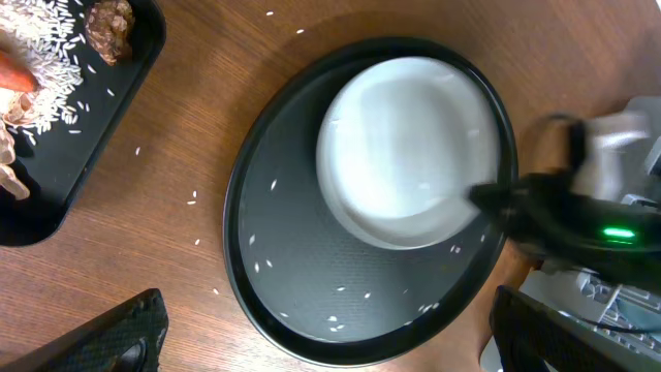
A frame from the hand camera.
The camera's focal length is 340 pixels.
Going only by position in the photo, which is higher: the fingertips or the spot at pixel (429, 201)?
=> the spot at pixel (429, 201)
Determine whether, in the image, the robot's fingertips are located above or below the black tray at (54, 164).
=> below
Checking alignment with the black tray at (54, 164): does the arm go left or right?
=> left
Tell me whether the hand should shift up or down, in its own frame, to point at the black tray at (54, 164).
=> down
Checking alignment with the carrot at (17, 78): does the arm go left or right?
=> left
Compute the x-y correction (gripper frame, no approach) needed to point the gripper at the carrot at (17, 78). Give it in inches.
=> 8.1 left, then 1.6 up
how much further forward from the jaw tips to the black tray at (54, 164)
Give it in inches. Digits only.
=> 6.1
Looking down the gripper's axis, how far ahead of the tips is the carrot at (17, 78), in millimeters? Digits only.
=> 156
